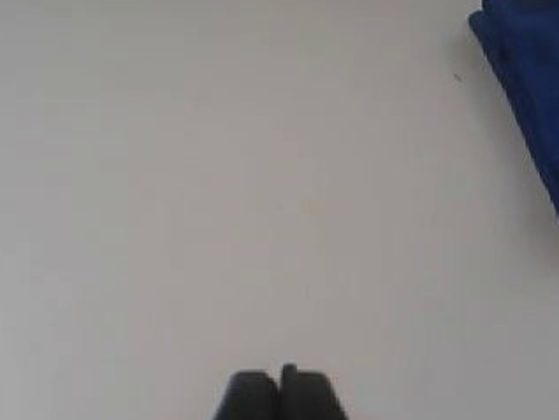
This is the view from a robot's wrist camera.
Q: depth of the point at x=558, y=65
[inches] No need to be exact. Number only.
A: 15
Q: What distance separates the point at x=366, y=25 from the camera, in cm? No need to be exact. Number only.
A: 44
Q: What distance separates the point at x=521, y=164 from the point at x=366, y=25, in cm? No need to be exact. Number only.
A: 12
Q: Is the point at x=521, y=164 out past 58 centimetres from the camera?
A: Nope.
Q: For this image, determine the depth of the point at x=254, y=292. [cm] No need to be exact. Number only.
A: 31
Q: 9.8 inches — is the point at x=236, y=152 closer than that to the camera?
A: Nope.
